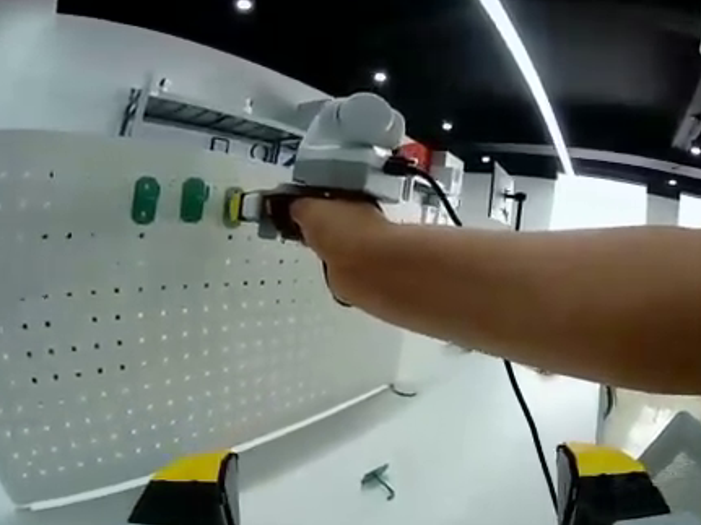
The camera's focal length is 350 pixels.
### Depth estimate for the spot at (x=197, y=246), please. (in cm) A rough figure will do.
34

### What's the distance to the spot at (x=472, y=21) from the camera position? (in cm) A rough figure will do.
222

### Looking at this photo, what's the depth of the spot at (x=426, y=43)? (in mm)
2705

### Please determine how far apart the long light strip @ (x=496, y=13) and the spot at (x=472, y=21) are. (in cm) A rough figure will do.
79

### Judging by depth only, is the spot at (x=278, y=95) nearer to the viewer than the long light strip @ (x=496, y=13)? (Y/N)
N

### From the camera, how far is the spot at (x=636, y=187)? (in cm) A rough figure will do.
414

